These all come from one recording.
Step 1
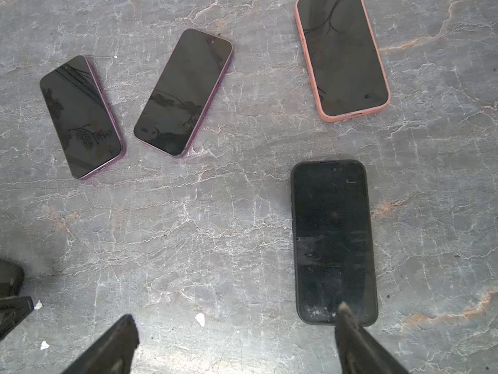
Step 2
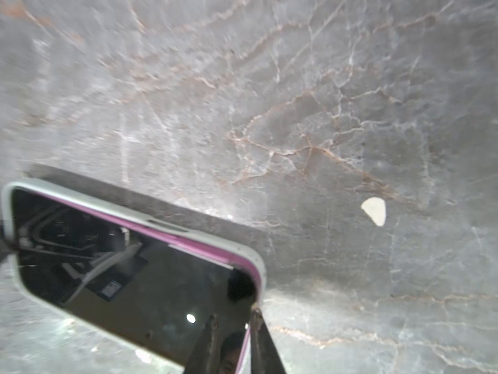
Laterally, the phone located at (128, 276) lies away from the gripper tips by 5.6 centimeters to the left.
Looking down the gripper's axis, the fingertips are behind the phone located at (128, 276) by 3.4 centimeters.
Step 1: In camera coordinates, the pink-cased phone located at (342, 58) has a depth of 25.7 centimeters.
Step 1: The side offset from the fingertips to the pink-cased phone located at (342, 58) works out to 12.4 centimeters to the right.
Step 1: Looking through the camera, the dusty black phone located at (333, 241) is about 22.8 centimeters away.
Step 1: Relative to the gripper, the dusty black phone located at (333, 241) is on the right.
